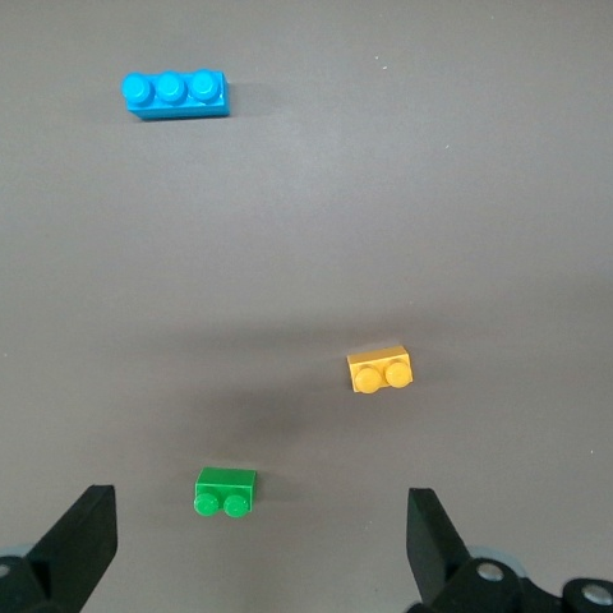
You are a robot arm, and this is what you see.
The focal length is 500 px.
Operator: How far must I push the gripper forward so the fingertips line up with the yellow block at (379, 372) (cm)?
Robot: roughly 34.3 cm
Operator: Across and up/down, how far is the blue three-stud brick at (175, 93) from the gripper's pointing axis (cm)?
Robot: left: 10.3 cm / up: 24.0 cm
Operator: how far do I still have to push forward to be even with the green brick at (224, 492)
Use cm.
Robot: roughly 36.2 cm
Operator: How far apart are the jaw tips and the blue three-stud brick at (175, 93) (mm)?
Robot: roughly 413 mm
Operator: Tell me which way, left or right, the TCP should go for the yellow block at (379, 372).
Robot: right
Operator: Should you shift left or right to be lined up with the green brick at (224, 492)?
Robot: left
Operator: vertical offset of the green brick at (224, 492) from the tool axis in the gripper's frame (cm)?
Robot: down: 16.7 cm
